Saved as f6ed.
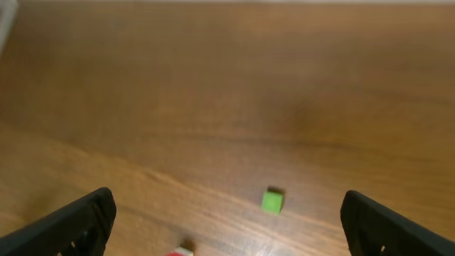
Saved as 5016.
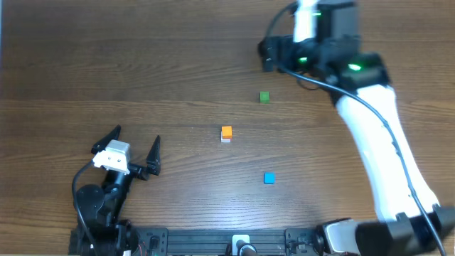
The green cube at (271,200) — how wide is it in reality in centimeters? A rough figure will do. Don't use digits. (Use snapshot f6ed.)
Three centimetres.

